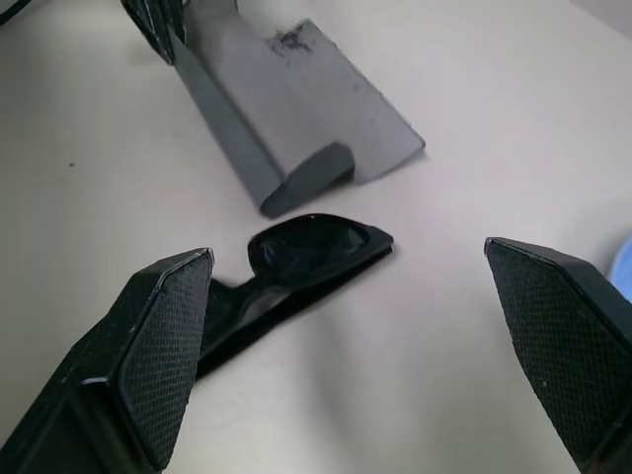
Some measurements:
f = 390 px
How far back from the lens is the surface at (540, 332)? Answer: Approximately 7.8cm
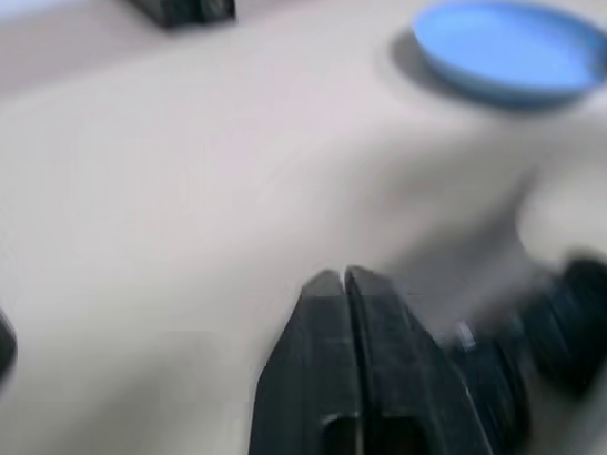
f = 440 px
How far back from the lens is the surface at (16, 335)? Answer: Approximately 21.6cm
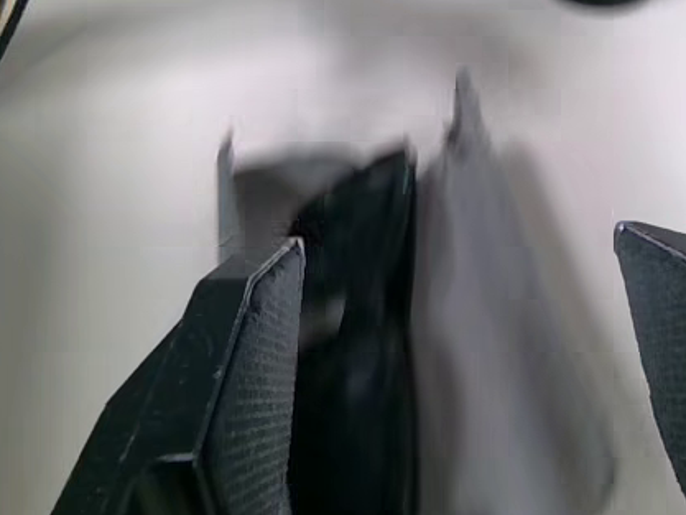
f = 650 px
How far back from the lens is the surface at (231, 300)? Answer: Approximately 7.6cm
